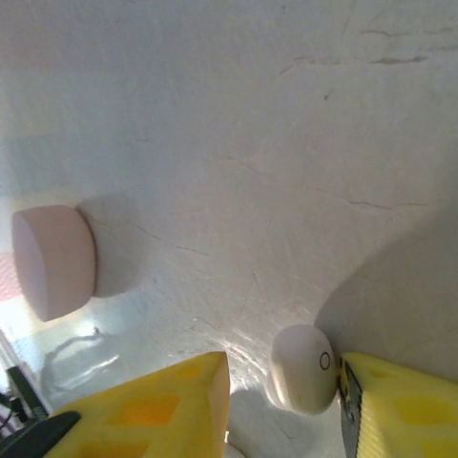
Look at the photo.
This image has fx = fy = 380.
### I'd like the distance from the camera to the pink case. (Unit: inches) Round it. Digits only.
6

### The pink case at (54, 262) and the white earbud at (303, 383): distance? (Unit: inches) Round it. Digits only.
5

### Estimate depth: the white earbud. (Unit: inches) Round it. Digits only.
3

